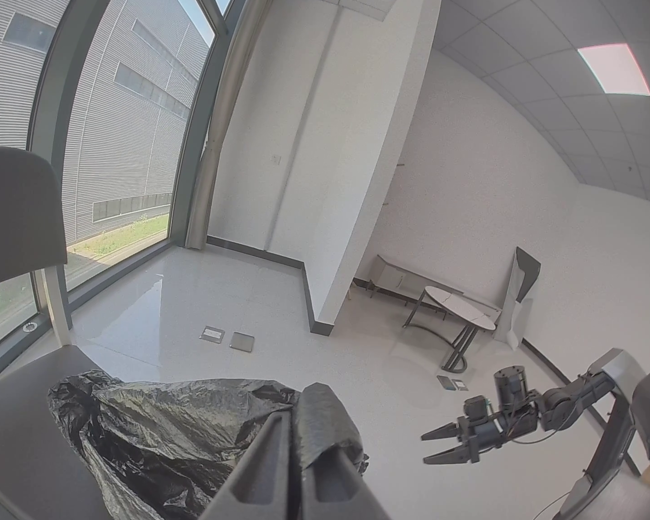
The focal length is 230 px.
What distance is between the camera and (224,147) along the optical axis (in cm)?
214.5

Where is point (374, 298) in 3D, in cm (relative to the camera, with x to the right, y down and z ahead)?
(56.8, 42.3, 262.9)

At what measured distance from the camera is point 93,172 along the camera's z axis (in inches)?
32.67

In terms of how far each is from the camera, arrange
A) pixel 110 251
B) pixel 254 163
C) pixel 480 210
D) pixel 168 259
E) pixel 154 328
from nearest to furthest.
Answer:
pixel 154 328
pixel 110 251
pixel 168 259
pixel 254 163
pixel 480 210

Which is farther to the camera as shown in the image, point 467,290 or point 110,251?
point 467,290

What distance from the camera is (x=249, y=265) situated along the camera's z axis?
222.3 centimetres

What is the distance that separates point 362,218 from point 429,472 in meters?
1.305

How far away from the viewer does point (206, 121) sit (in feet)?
5.797

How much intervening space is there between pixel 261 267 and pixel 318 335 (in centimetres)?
108.5

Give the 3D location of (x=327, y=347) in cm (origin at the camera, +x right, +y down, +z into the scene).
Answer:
(2.3, 54.4, 139.6)

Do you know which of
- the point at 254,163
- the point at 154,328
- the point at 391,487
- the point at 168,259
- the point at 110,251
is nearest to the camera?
the point at 391,487

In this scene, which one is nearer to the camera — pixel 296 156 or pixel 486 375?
pixel 486 375

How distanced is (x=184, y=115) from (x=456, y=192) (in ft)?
9.556

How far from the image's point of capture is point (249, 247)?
249.8cm

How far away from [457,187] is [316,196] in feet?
5.455

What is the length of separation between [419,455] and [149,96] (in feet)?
8.247

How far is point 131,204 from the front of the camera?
4.184 ft

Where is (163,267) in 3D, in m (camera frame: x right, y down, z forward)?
(-1.249, 0.027, 1.551)

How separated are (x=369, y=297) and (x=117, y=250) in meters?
2.390

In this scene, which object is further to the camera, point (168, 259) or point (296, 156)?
point (296, 156)

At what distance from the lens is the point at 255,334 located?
125.9cm

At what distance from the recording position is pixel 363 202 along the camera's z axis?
1304 mm

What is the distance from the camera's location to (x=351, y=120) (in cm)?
204.4
